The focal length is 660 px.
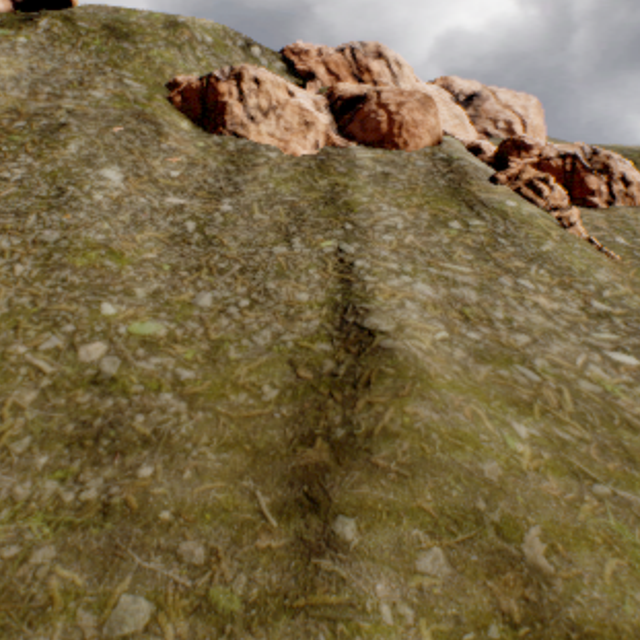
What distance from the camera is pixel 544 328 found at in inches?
1329

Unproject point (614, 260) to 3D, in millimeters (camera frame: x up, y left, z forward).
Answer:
(4130, -19043, 43017)

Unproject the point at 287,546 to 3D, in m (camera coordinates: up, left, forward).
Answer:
(-6.62, 1.03, 21.62)

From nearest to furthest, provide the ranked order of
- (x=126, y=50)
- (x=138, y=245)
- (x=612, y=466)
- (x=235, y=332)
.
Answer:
(x=612, y=466), (x=235, y=332), (x=138, y=245), (x=126, y=50)

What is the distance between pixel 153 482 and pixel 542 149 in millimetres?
43860

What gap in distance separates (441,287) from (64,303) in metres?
19.3

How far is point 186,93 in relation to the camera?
57.3 metres

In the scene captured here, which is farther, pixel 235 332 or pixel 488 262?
pixel 488 262

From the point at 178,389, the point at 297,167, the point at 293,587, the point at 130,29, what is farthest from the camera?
the point at 130,29

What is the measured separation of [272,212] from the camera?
4224cm

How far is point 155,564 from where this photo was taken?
21328mm

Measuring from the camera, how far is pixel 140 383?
28.5m

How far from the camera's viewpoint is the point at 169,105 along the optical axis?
186 feet

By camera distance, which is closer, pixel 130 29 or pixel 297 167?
pixel 297 167

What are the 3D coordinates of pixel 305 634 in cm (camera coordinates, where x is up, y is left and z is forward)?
(-802, 41, 1916)

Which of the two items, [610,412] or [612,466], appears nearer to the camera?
[612,466]

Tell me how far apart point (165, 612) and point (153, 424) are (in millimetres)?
7981

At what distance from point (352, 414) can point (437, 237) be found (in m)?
17.7

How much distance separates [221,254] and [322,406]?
14393 mm

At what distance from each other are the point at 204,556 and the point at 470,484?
29.4 ft

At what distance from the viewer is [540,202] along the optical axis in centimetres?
4690

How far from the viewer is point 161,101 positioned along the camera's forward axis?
5665cm

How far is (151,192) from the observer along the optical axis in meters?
43.6
